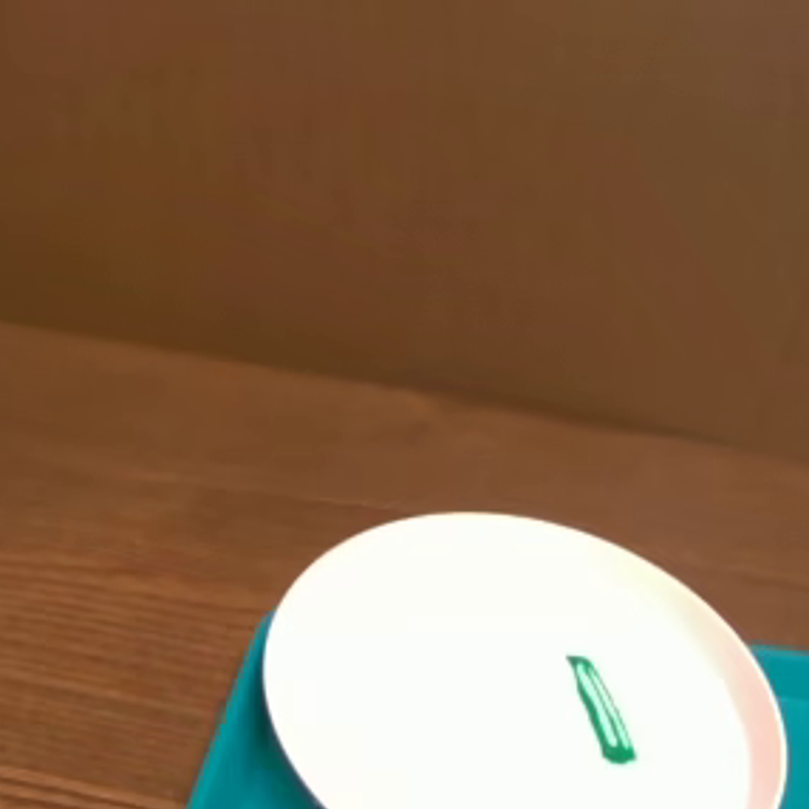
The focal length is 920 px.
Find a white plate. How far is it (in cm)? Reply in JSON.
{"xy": [442, 623], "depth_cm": 38.0}
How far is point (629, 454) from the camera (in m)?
0.572
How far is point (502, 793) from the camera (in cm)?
31.5
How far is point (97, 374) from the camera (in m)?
0.577
